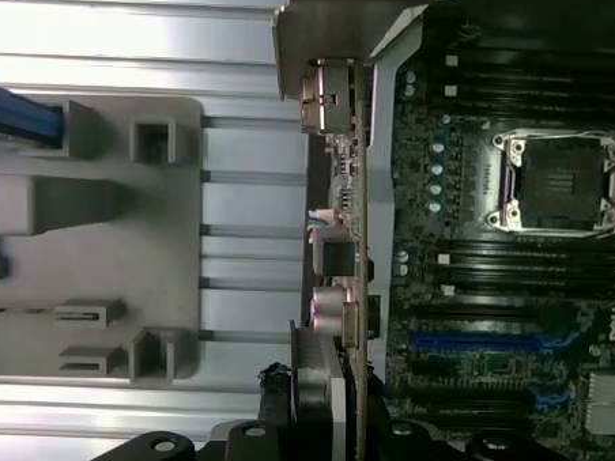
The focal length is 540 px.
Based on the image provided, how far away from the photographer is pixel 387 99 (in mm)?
240

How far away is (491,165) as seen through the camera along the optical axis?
0.377 metres

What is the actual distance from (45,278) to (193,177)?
0.131 meters

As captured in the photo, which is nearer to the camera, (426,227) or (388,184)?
(388,184)

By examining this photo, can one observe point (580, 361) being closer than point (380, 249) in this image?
No

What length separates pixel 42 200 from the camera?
25.5 centimetres

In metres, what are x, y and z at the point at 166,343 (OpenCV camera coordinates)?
(-0.095, 0.076, 0.359)

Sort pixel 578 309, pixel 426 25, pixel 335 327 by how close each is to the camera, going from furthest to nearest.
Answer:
pixel 578 309 > pixel 426 25 > pixel 335 327

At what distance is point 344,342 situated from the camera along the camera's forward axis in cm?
13.5

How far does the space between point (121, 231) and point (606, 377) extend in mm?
364

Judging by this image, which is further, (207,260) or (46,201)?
(207,260)

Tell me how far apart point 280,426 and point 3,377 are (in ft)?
1.202

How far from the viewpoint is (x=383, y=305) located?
0.762ft

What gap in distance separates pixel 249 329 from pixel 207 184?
0.369 feet

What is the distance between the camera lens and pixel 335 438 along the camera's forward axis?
115 mm

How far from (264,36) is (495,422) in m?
0.327

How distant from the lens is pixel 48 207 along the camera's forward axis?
0.858ft

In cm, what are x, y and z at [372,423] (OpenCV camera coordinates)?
(1.4, 4.1, 11.5)

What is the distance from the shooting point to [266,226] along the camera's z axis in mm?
396

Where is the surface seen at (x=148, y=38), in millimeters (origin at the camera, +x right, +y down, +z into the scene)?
(-114, -138, 382)

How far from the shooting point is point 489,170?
377 millimetres

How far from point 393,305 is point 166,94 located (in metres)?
0.223

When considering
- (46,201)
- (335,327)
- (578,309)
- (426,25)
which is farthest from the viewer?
(578,309)
